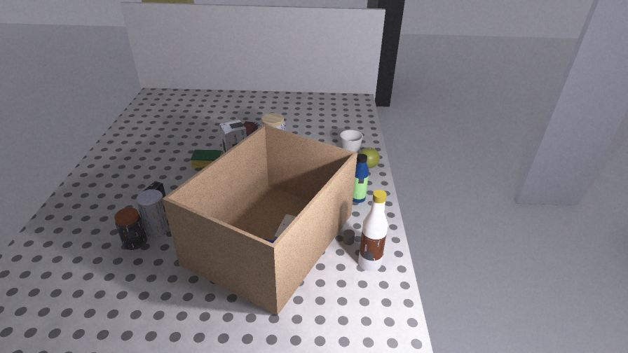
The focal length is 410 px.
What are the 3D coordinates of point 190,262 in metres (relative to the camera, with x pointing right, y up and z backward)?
(-0.303, -0.212, -1.008)

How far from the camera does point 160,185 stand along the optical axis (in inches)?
47.10

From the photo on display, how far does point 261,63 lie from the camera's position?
6.023ft

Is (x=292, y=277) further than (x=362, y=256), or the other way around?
(x=362, y=256)

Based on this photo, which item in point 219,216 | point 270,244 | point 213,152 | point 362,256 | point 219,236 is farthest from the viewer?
point 213,152

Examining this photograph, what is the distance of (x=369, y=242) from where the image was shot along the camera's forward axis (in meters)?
0.99

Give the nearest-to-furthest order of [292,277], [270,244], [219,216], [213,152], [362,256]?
[270,244]
[292,277]
[362,256]
[219,216]
[213,152]

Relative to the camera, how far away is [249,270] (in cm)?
89.2

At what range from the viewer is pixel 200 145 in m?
1.52

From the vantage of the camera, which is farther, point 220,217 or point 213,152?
point 213,152

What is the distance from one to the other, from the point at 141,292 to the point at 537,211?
236.3cm

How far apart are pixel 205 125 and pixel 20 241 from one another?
29.46 inches

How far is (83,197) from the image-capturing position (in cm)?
126.2

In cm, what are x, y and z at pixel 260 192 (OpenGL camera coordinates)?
(-16.9, -5.0, -128.9)

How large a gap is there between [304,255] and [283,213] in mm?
261

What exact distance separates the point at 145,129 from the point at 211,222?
2.955 feet

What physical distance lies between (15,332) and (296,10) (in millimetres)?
1431

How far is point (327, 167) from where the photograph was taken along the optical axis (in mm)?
1154

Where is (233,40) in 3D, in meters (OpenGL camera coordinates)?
(-0.352, 0.593, -1.777)

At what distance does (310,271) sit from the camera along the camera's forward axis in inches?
41.06

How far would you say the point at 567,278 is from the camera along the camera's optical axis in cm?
210.0

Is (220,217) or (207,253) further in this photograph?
(220,217)

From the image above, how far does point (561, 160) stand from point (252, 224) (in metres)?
2.03
